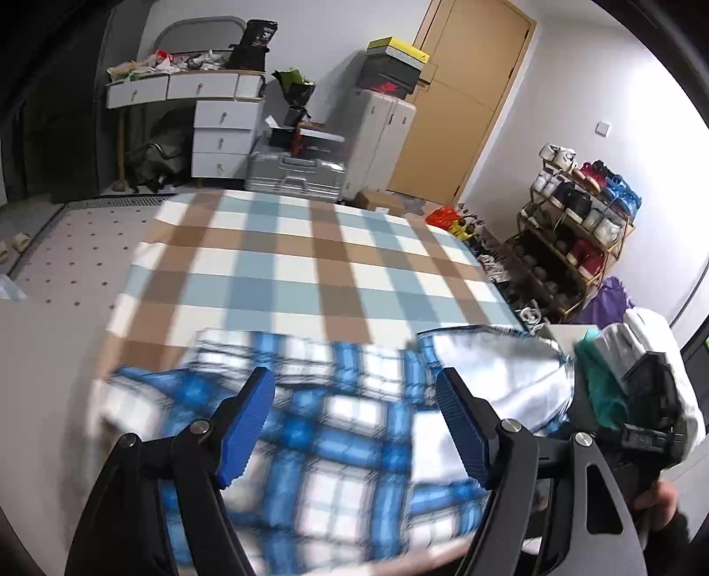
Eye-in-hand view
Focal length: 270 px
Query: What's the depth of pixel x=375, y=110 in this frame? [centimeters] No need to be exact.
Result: Roughly 116 cm.
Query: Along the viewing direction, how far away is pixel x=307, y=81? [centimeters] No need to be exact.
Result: Estimated at 123 cm.
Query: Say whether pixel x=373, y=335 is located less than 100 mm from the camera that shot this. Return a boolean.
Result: false
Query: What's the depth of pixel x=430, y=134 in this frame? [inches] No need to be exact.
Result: It's roughly 67 in from the lens.
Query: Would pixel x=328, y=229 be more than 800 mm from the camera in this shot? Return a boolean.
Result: false
